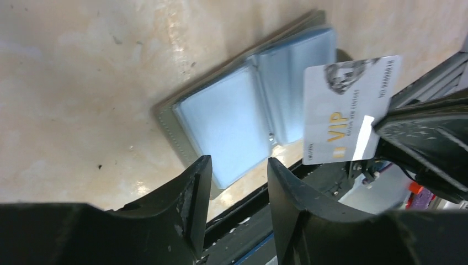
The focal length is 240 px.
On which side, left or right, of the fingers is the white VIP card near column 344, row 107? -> The white VIP card near column 344, row 107? right.
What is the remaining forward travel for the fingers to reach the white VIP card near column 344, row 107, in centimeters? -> 3 centimeters or so.
